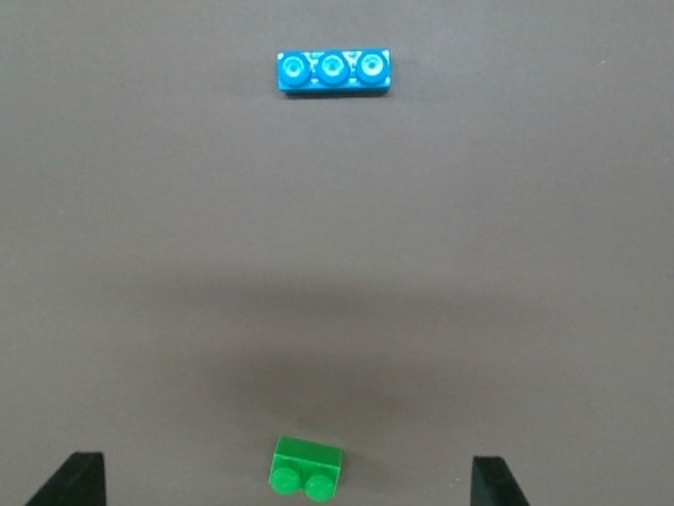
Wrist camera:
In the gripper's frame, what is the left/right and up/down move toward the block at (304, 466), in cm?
left 1.3, down 18.5
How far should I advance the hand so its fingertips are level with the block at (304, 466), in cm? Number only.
38.7
